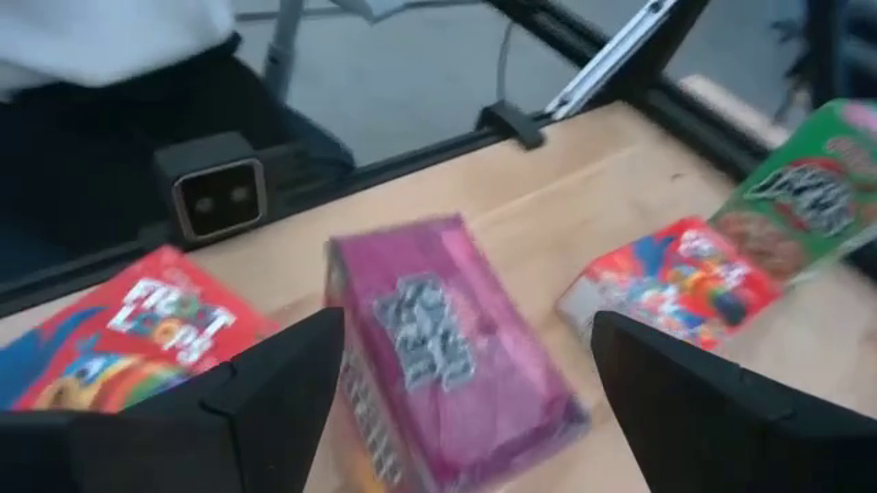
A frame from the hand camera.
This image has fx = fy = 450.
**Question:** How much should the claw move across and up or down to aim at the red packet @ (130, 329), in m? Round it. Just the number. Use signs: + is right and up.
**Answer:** -0.13, -0.03

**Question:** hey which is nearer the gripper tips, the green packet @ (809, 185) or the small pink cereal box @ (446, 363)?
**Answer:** small pink cereal box

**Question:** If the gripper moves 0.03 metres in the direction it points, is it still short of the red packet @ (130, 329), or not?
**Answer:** Yes

